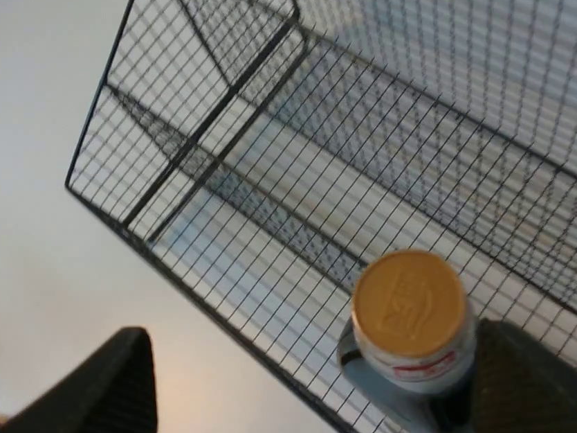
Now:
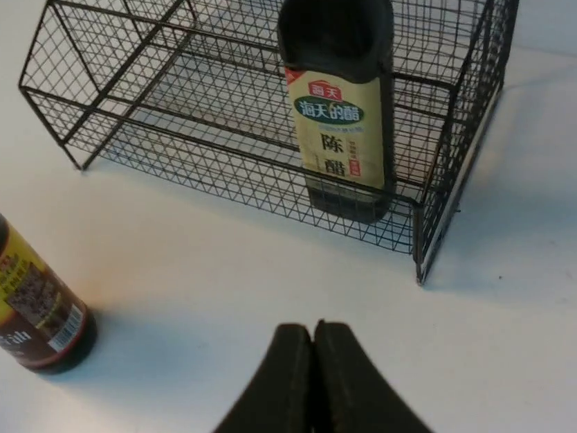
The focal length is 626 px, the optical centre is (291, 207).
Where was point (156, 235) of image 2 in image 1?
[204, 358]
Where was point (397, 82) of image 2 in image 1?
[537, 216]
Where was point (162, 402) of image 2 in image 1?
out of view
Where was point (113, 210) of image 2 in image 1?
[166, 306]
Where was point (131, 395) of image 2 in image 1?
out of view
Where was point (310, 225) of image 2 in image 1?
hidden
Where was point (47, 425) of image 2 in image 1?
out of view
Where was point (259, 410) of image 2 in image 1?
on the gripper
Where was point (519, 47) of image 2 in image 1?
out of view
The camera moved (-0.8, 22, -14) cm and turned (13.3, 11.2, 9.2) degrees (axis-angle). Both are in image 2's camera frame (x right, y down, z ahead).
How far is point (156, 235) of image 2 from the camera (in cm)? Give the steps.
Same point in image 1: (204, 358)
Lens distortion: small
Corrected for the turn = (204, 358) rotated by (-13.3, -11.2, -9.2) degrees = (102, 561)
Parallax in y = 561 - 235 = 326 px
Pixels from centre = 561 - 207 = 354 px
Depth = (focal length × move down - pixels from centre × move ahead) / parallax = (626 × 22 - 354 × (-14)) / 326 = (13772 - (-4956)) / 326 = 18728 / 326 = 57.4 cm
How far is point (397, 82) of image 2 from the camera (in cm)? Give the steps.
Same point in image 1: (537, 216)
Lens distortion: small
Corrected for the turn = (537, 216) rotated by (-13.3, -11.2, -9.2) degrees = (418, 330)
Parallax in y = 330 - 82 = 248 px
Pixels from centre = 330 - 207 = 123 px
Depth = (focal length × move down - pixels from centre × move ahead) / parallax = (626 × 22 - 123 × (-14)) / 248 = (13772 - (-1722)) / 248 = 15494 / 248 = 62.5 cm
